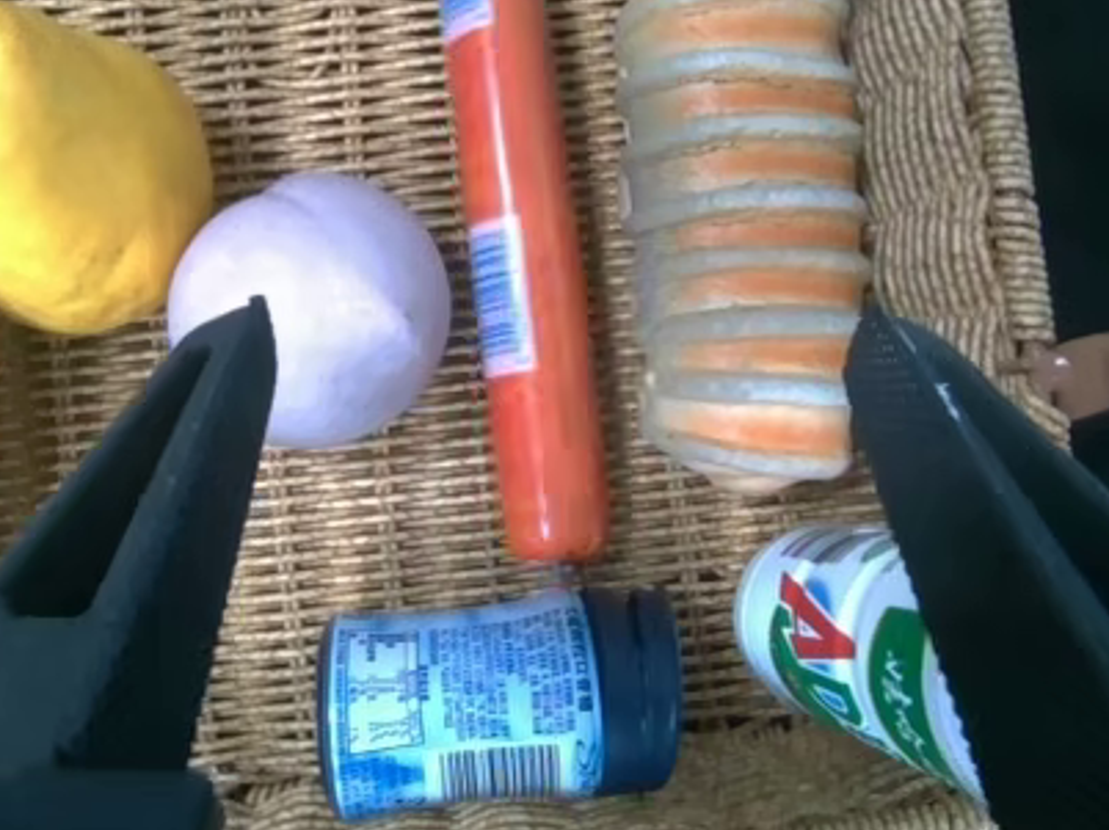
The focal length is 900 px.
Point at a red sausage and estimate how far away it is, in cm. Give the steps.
Pixel: (522, 249)
Endpoints: (469, 249), (576, 237)
Apparent size = sqrt((576 - 469)**2 + (249 - 237)**2) = 108 px
Real size ~ 2.8 cm
Distance from the camera = focal length * real size / apparent size = 900 * 2.8 / 108 = 23.3 cm
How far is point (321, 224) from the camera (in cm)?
20.5
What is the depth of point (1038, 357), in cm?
20.4
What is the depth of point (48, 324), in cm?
21.3
